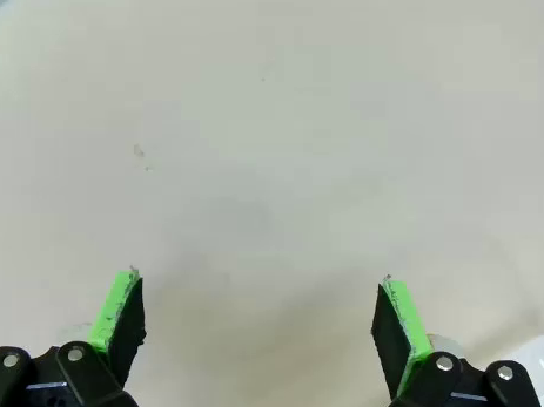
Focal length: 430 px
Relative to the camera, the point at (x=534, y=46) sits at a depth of 23.2 centimetres.
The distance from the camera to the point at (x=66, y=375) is 8.7 centimetres.
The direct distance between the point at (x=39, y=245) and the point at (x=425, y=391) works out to 24.4 centimetres.
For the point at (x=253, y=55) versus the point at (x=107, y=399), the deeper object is the point at (x=253, y=55).
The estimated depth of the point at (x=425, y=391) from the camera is 8.9 centimetres.
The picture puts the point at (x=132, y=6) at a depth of 24.9 centimetres.
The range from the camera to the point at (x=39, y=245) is 24.6 centimetres.
